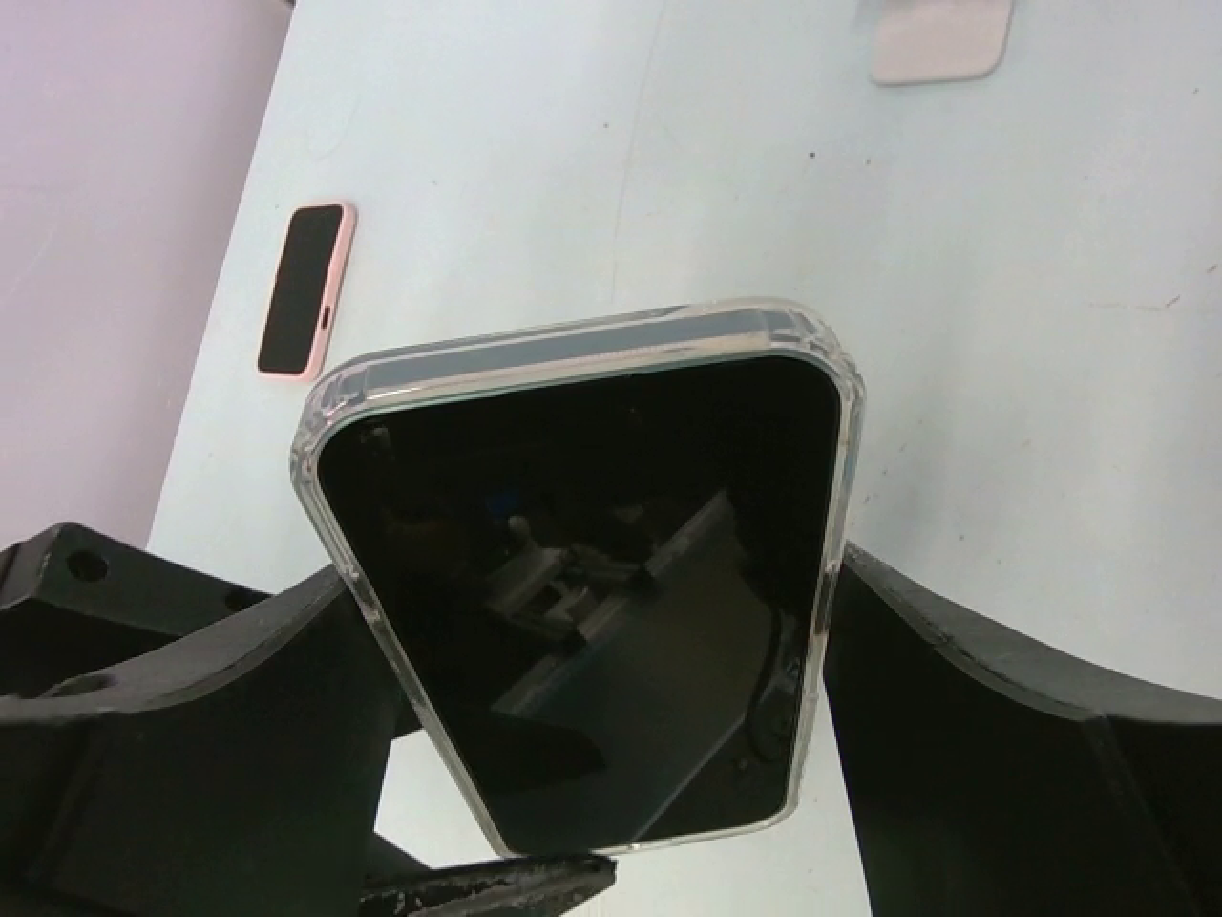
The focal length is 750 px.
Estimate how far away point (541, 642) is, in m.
0.131
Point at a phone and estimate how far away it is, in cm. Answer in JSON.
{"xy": [298, 325], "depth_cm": 61.0}
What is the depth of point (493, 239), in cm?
53.0
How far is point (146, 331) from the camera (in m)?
0.704
